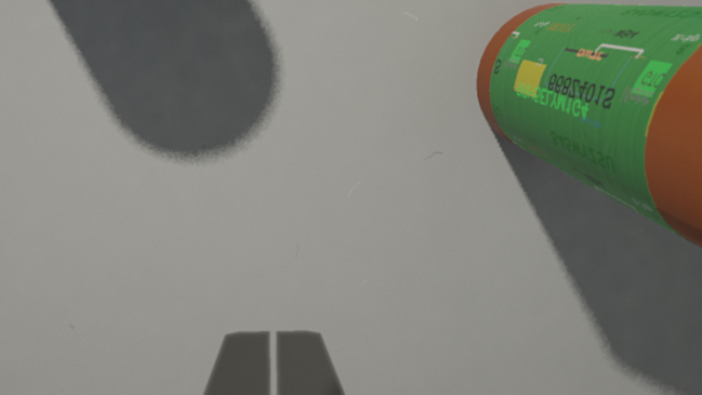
**Measured only along the gripper's pointing direction, how far away from the fingertips is the bottle (meters)?**
0.069 m

**you need to point at the bottle - up or down in your camera picture?**
up

**Based on this wrist cam shot, is the spot at (525, 297) left of where the TCP is now? Write 1 for yes and 0 for no.**
0

**How far is the spot at (525, 297) in front of your fingers, counting only the direction they point (meters)?**
0.171 m

**Looking at the image, how far left or right of the fingertips is the bottle (meters)?**
0.100 m right

